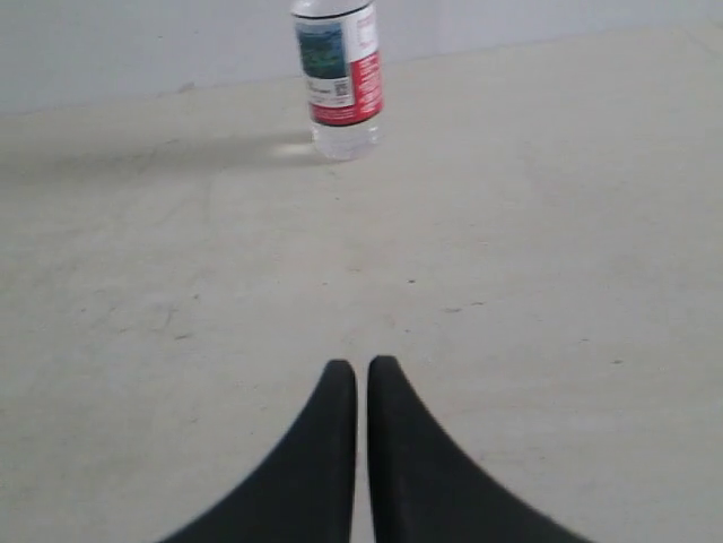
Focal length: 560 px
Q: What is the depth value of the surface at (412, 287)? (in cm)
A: It's 36.7 cm away.
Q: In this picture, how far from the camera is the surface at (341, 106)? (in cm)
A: 46.6 cm, roughly.
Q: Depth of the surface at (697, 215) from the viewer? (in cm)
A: It's 38.3 cm away.
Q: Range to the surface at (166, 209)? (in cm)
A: 48.1 cm or so.
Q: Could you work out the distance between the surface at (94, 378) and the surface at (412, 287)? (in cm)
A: Close to 20.7 cm.
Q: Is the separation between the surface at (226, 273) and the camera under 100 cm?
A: Yes.
